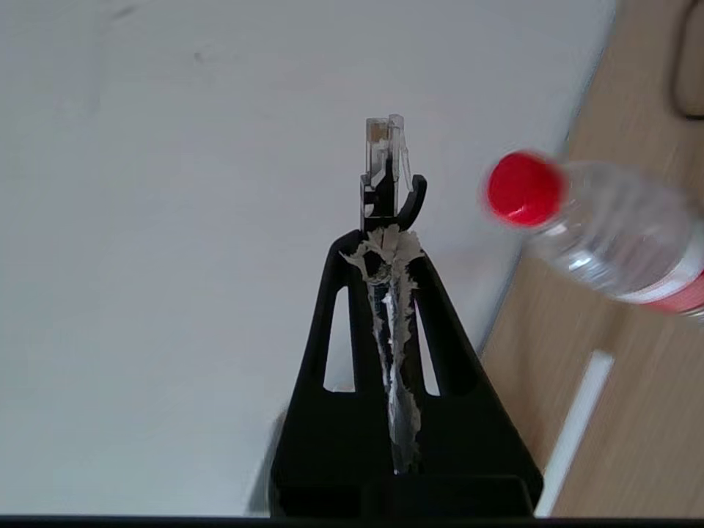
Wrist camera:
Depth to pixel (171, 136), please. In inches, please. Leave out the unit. 13.9
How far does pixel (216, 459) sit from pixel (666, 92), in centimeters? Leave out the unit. 50.1
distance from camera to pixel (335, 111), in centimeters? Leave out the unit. 39.4
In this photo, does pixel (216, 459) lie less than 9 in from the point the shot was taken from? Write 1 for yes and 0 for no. 0
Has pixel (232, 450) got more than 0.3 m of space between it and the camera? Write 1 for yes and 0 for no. 1
